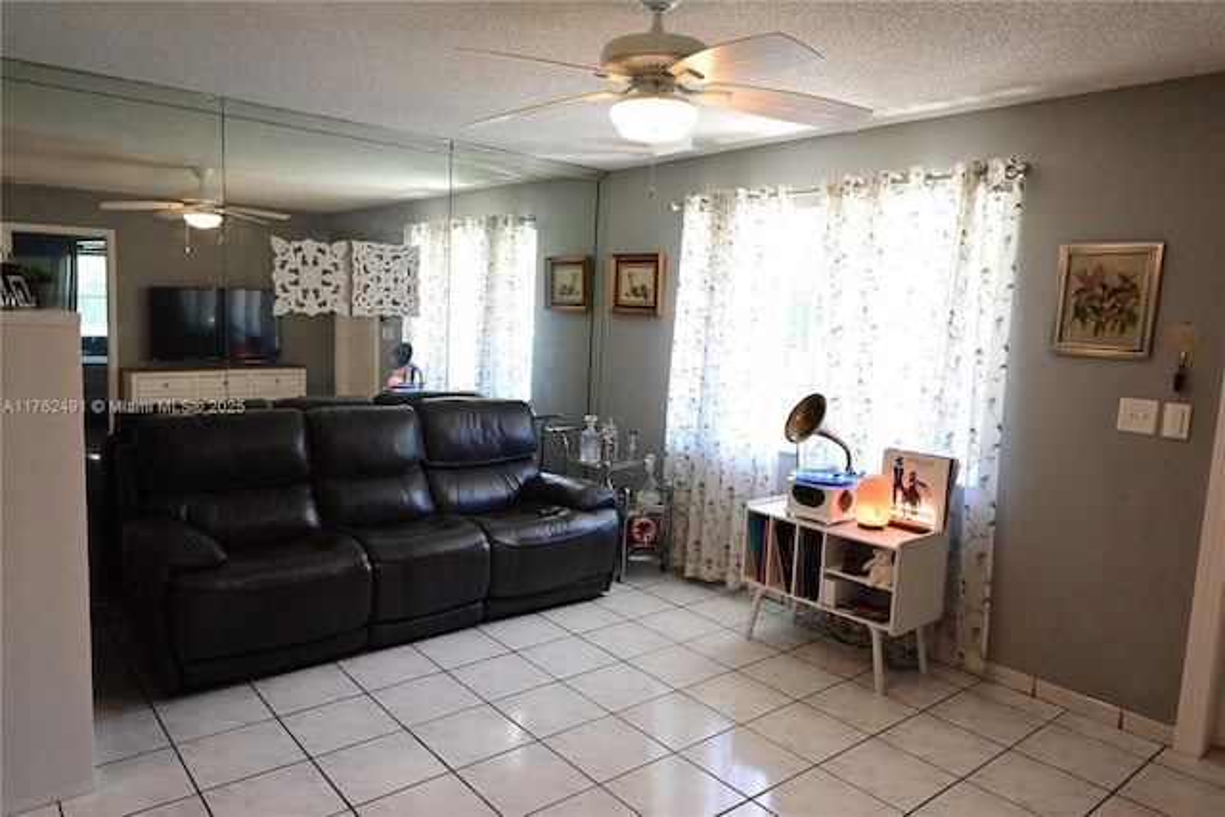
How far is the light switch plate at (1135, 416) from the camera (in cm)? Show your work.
Edges: (1117, 413), (1157, 418)
Real size ≈ 15.1 cm
Size in the image = √((1157 - 1117)² + (418 - 413)²) = 40 px
Focal length ≈ 800 px
Depth = focal length × real size / size in the image = 800 × 15.1 / 40 = 302.0 cm
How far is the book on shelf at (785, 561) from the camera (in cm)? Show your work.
Edges: (788, 523), (785, 592)
Real size ≈ 31.4 cm
Size in the image = √((788 - 785)² + (592 - 523)²) = 69 px
Depth = focal length × real size / size in the image = 800 × 31.4 / 69 = 364.1 cm
